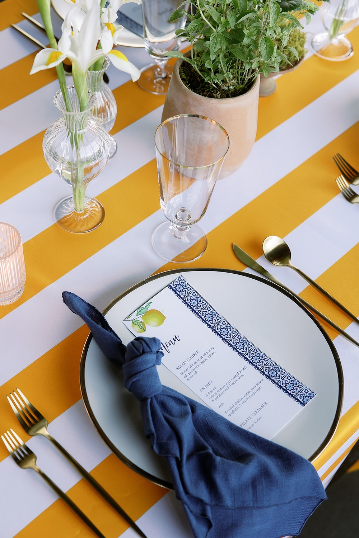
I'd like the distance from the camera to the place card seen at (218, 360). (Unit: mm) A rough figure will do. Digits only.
818

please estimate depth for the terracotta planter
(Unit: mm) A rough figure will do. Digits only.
898

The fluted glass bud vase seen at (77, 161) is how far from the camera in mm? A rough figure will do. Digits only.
842

